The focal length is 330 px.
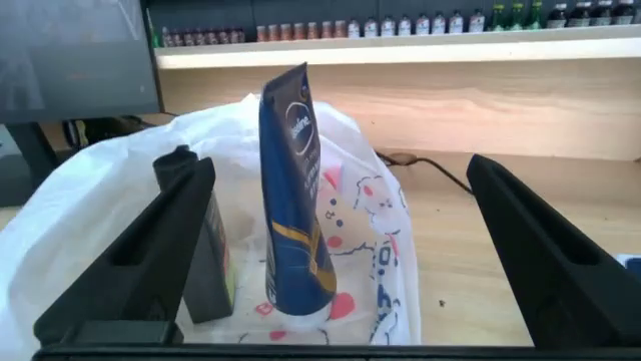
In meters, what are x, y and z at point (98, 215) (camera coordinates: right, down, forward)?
(-0.144, 0.023, 0.213)

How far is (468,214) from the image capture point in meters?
0.374

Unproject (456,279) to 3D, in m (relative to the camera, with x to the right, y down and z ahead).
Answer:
(0.125, 0.089, 0.293)

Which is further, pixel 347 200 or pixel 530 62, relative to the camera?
pixel 530 62

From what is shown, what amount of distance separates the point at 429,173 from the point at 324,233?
8.11 inches

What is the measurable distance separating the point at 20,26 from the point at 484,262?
2.131 feet

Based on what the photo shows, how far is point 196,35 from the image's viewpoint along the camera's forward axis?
1.580 m

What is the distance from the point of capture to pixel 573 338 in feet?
0.233

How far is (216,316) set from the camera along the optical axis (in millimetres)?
265

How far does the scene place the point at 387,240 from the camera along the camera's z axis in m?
0.247

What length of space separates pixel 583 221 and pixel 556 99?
18.0 cm

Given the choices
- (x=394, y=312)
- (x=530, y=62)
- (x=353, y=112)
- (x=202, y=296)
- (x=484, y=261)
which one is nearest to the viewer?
(x=394, y=312)

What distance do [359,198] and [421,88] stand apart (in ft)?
0.848

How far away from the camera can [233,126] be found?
0.317 m

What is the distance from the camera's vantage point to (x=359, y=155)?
0.294m

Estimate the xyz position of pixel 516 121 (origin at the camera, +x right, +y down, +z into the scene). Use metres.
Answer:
(0.287, -0.084, 0.467)

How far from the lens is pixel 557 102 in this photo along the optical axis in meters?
0.438

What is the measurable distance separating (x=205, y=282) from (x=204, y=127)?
14.1 centimetres

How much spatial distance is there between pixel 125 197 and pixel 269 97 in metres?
0.151

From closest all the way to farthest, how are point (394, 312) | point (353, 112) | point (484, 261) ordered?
point (394, 312), point (484, 261), point (353, 112)

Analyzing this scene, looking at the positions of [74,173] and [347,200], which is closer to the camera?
[74,173]

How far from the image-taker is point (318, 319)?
0.268 metres

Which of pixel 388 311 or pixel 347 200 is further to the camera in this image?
pixel 347 200
